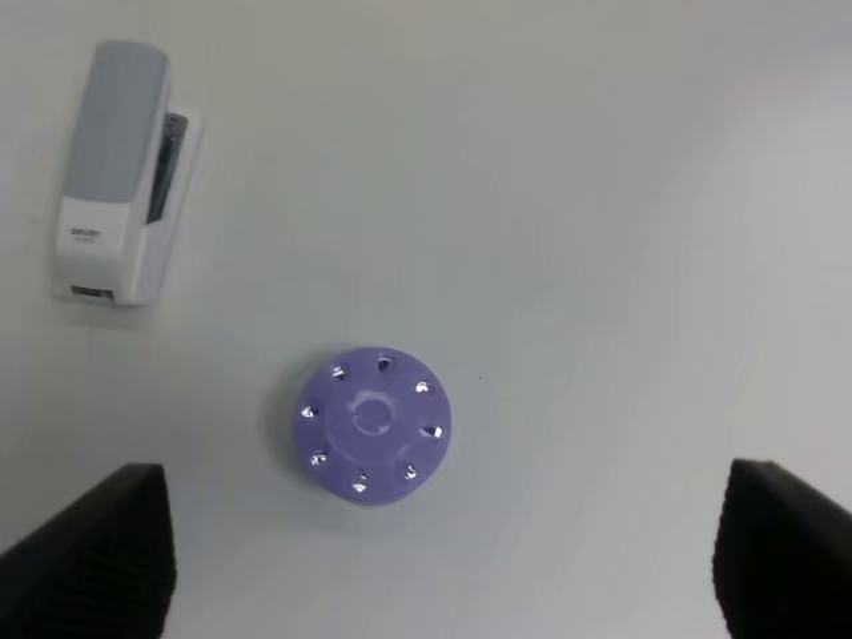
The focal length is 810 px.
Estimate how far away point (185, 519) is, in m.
0.415
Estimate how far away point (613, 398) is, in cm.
45.4
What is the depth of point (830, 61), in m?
0.556
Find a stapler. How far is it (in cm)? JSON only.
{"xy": [135, 143], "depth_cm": 42.1}
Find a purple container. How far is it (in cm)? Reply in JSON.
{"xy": [370, 416], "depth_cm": 38.4}
